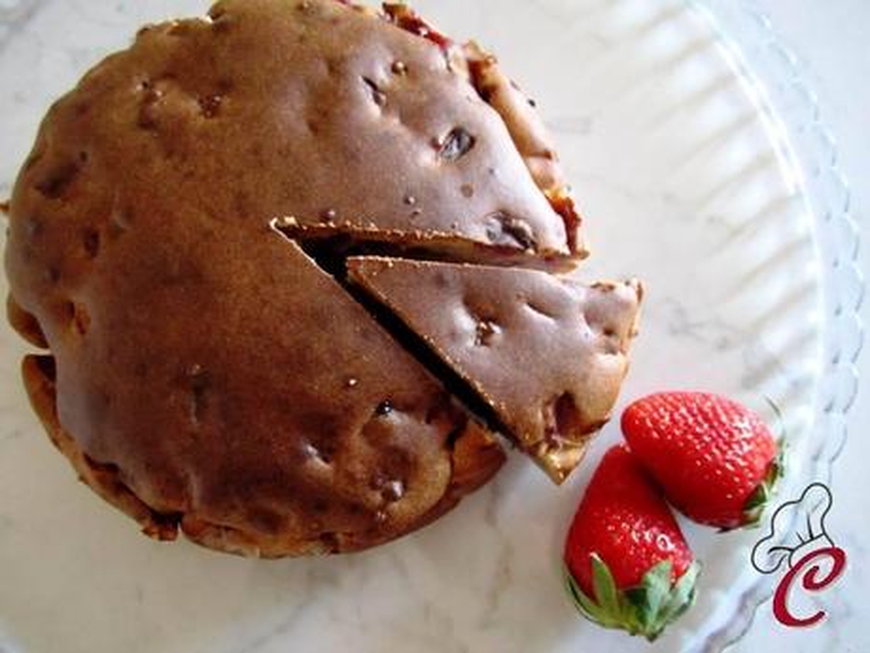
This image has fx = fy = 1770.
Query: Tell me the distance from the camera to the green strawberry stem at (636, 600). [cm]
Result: 48.5 centimeters
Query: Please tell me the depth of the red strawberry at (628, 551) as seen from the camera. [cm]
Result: 49.4 centimeters
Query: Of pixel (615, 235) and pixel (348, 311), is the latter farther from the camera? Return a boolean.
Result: False
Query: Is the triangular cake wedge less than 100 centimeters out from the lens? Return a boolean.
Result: True
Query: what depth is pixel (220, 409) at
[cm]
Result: 47.0 centimeters
